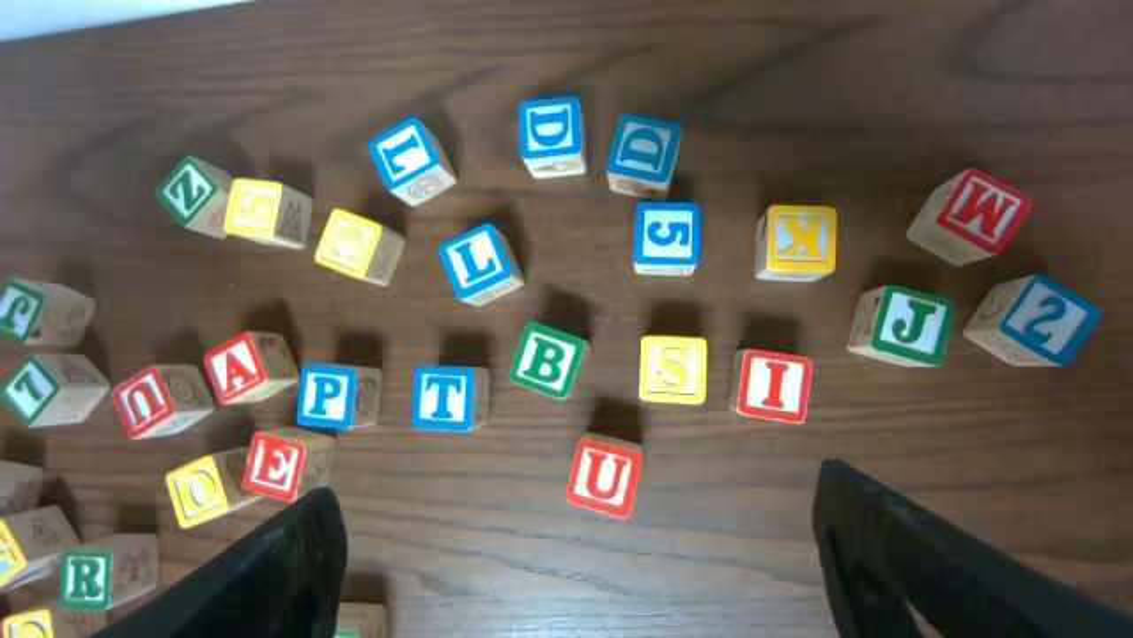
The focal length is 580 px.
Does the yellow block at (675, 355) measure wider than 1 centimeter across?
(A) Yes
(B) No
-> (A) Yes
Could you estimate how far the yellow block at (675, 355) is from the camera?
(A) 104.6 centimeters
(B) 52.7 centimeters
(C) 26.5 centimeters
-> (C) 26.5 centimeters
